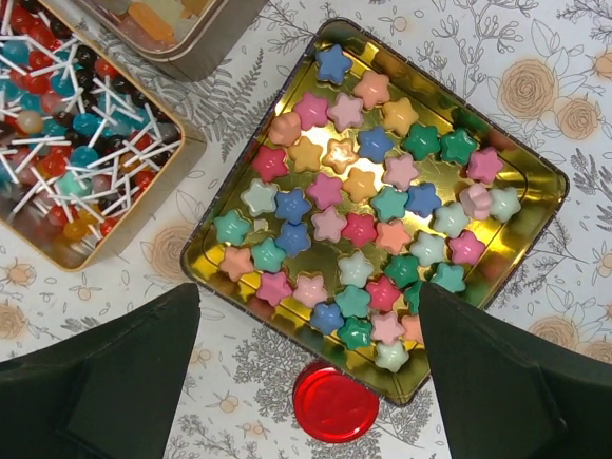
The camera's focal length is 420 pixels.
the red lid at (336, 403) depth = 296 millimetres
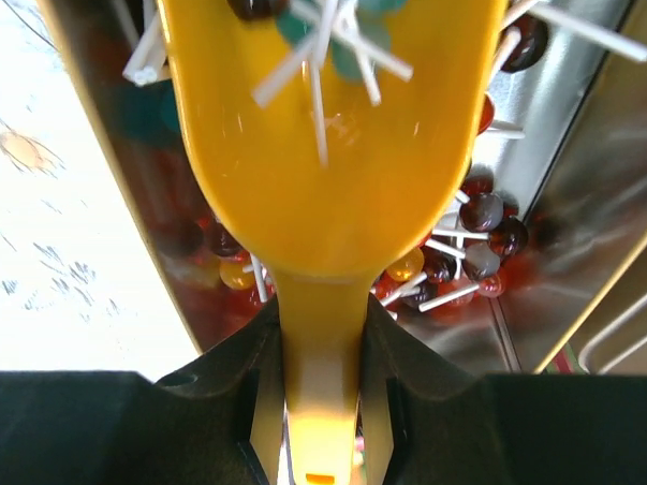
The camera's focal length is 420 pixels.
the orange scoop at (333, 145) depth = 103 millimetres
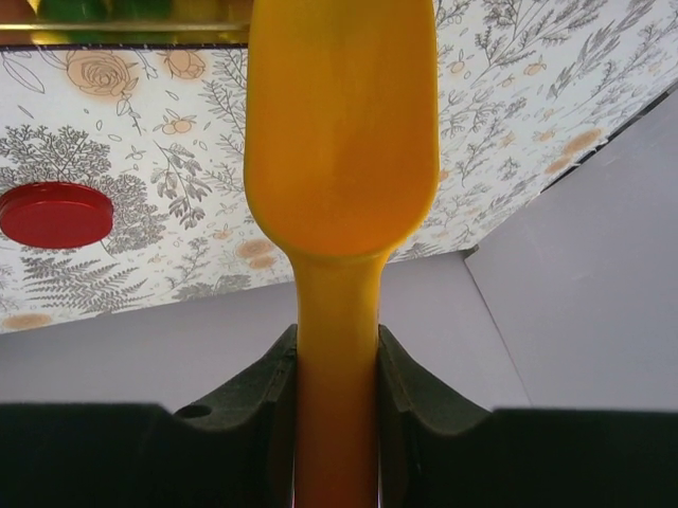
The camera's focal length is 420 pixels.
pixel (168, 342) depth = 509 millimetres
